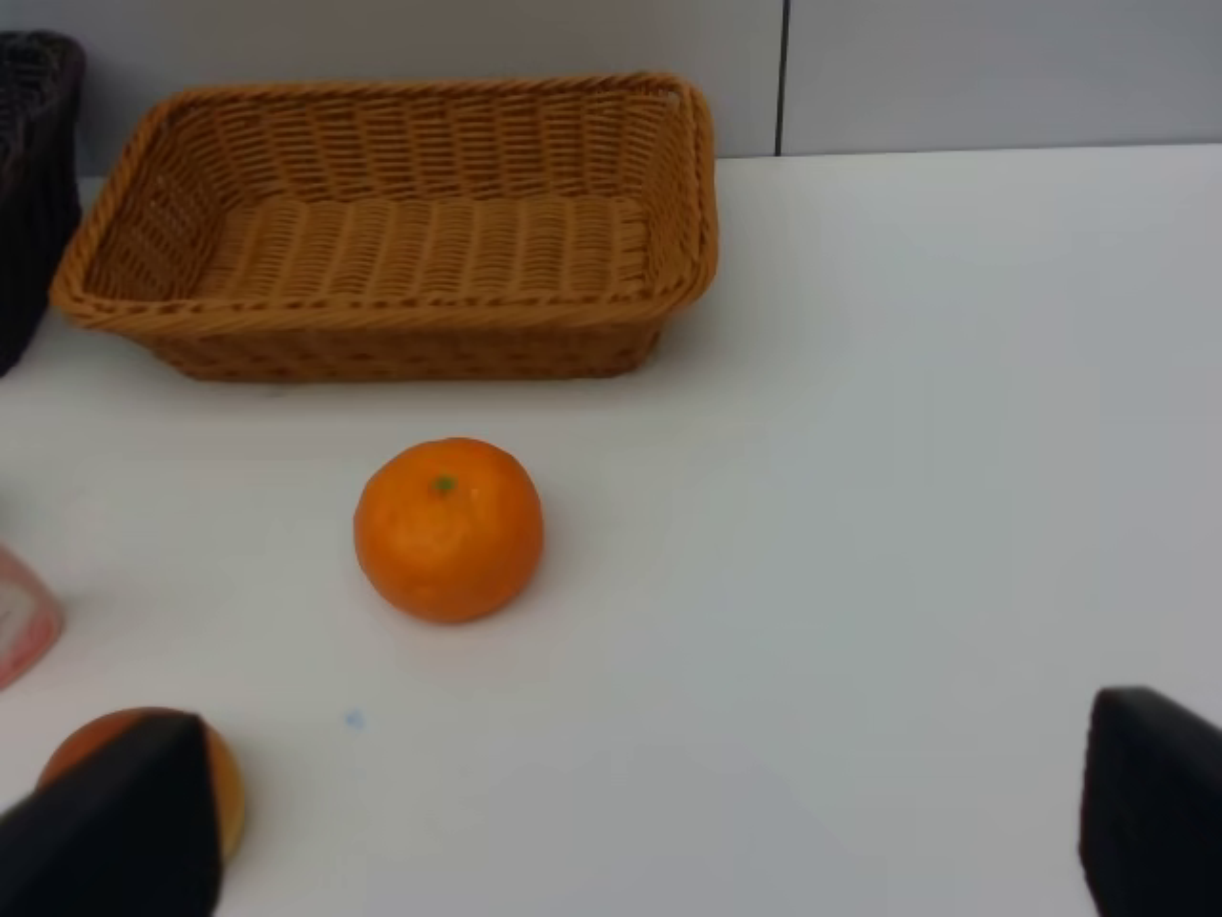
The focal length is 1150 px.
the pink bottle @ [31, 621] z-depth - 45.7 centimetres
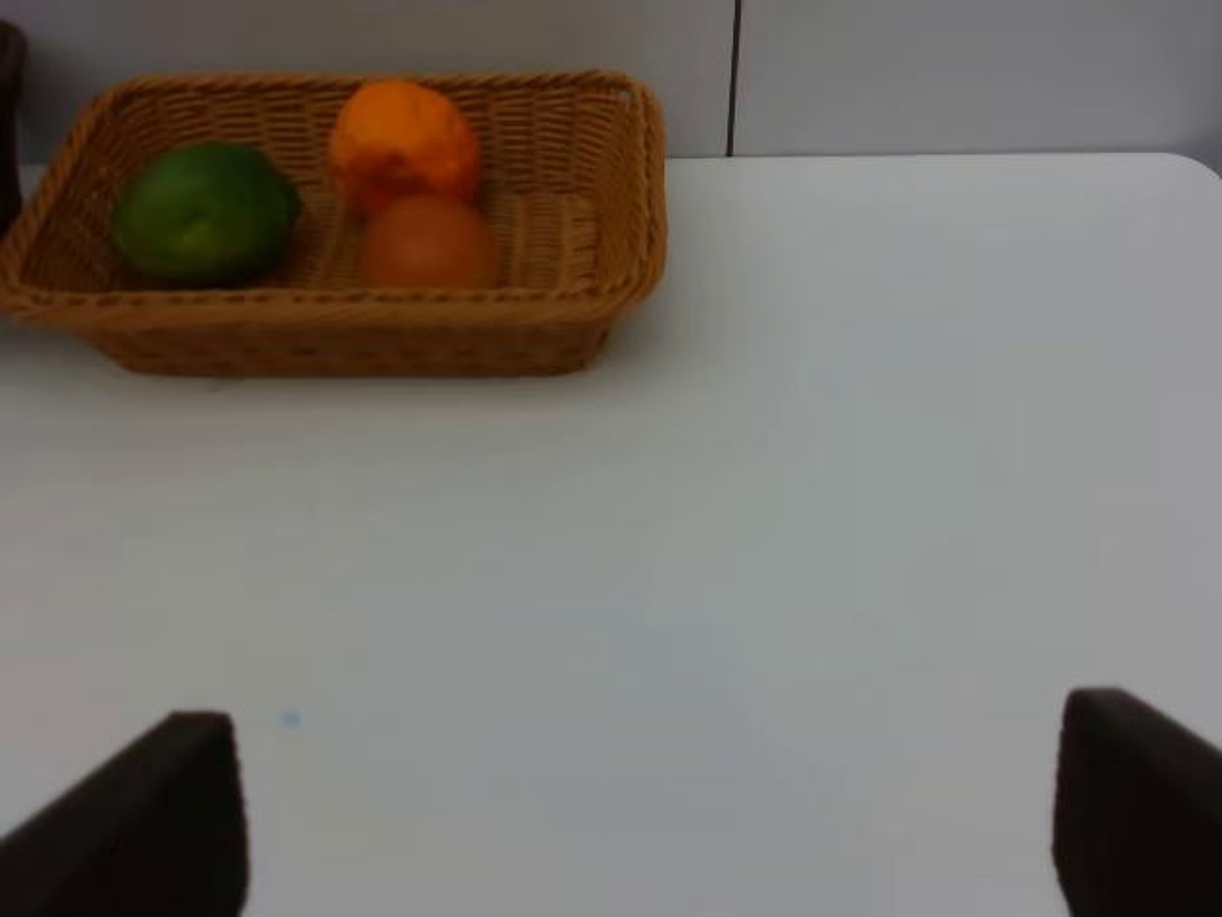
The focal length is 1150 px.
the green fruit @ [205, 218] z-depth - 53.5 centimetres
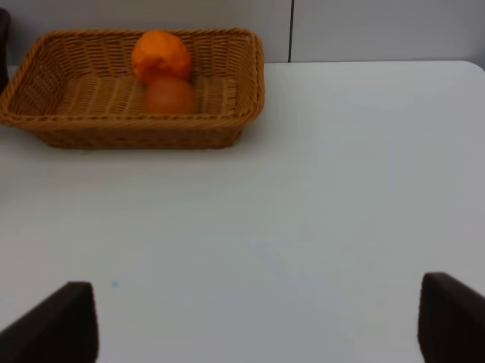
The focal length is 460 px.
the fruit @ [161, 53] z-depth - 56.0 centimetres
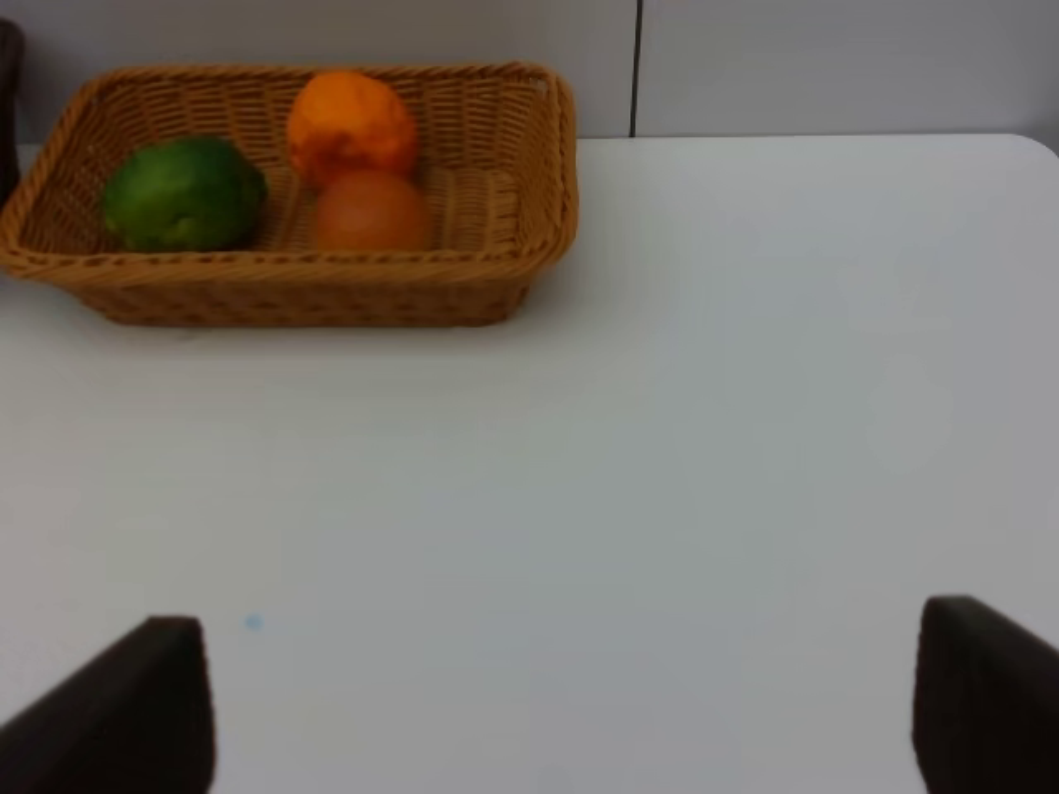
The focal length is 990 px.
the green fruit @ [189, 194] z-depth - 53.6 centimetres
